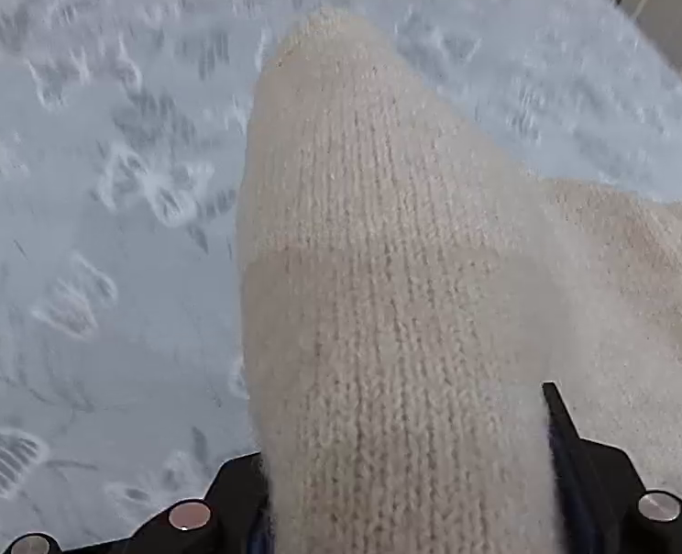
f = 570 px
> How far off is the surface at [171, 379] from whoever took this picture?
40.6 cm
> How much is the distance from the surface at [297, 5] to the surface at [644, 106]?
64.2 cm
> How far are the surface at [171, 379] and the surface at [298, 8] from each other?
62.9 cm
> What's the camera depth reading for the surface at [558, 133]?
74.6 cm
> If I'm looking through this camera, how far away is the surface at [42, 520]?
32.3 cm
